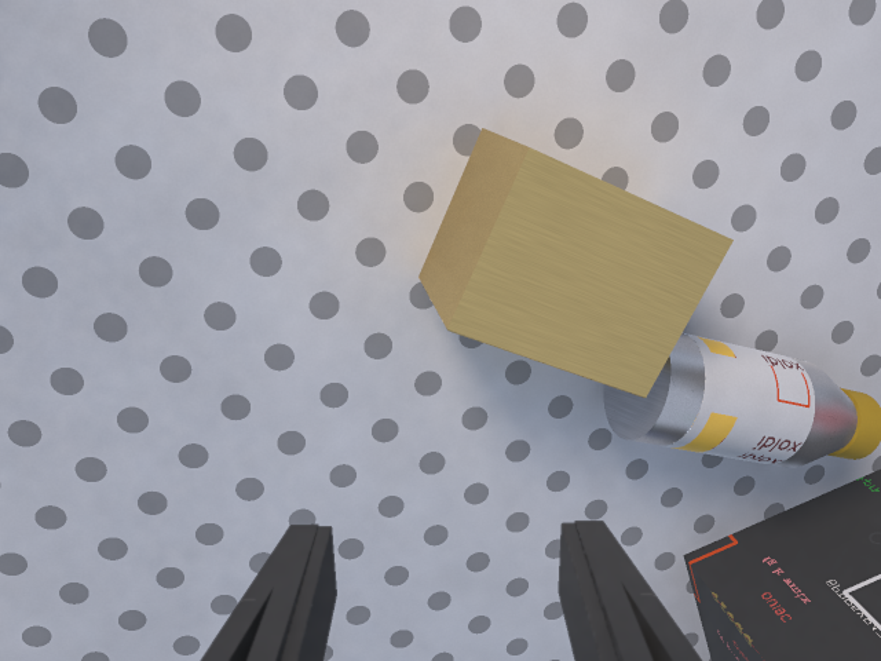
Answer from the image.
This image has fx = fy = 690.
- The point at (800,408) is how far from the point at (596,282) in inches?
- 4.4 inches.
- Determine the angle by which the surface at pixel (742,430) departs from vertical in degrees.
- 84°.
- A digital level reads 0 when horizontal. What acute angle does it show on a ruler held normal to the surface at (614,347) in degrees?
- 90°.
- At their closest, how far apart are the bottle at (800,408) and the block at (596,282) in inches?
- 0.5 inches.
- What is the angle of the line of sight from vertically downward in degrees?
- 25°.
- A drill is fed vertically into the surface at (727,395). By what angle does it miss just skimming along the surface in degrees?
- 66°.
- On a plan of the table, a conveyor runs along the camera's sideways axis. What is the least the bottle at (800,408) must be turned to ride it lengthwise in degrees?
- 16°.
